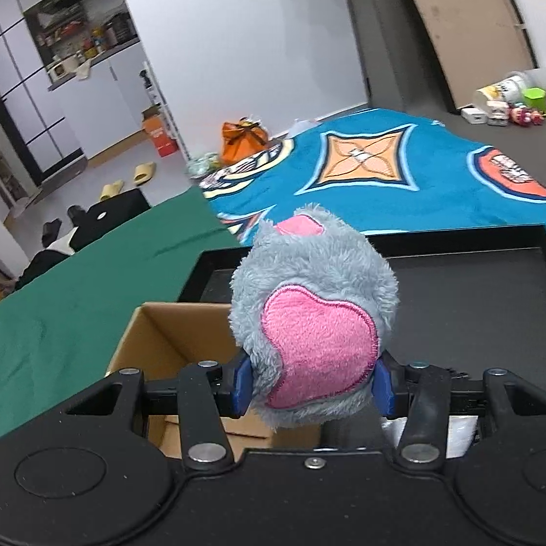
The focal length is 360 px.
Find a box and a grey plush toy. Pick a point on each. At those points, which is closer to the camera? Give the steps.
Box: at (168, 336), depth ≈ 31.1 cm
Grey plush toy: at (314, 294), depth ≈ 11.6 cm
Compare the depths: 11.6 < 31.1
Answer: grey plush toy
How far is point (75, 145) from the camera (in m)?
2.48
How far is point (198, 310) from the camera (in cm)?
27.1
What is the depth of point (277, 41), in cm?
131.4
